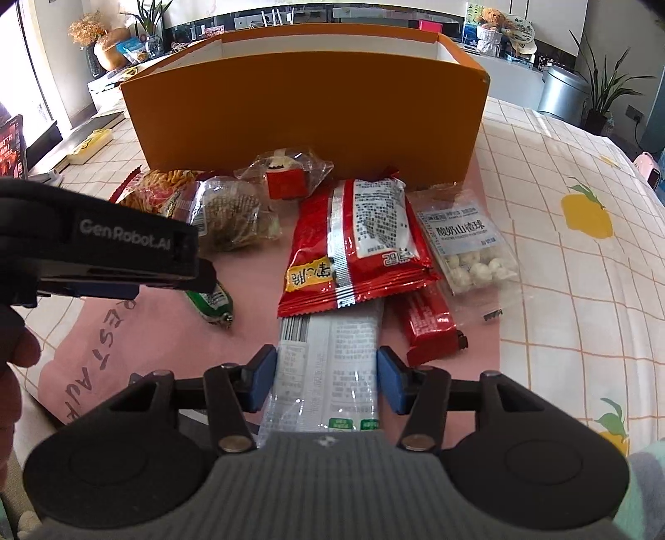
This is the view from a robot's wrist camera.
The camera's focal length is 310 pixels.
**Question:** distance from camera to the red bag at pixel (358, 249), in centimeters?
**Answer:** 17 cm

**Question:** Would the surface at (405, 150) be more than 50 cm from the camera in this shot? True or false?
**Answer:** False

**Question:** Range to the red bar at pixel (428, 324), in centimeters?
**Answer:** 16 cm

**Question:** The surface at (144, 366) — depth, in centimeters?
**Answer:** 16 cm

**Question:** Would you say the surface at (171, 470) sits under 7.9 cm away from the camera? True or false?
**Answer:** True

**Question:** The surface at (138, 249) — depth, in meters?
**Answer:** 0.09 m

